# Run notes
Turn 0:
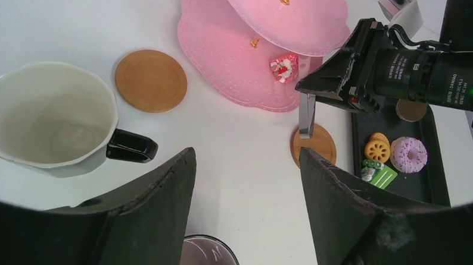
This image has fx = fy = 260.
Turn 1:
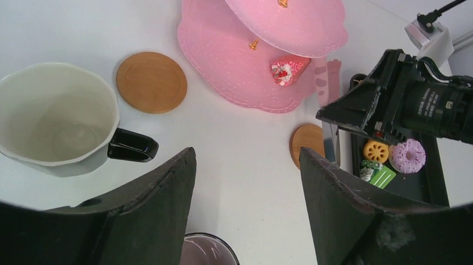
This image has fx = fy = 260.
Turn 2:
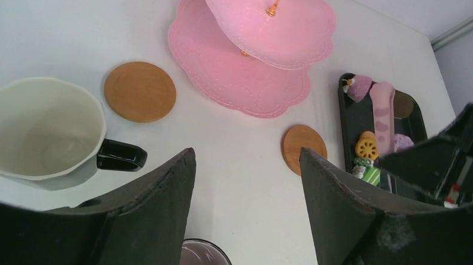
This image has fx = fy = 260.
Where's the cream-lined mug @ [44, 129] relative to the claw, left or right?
Confirmed: left.
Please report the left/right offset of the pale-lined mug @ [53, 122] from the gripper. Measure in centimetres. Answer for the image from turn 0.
It comes to 19.7 cm left.
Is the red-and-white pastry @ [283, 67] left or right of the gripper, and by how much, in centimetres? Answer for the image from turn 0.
Probably 5.9 cm right.
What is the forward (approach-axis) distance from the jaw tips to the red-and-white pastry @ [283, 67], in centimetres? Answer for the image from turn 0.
26.2 cm more.
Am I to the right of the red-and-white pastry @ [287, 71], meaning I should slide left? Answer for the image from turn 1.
No
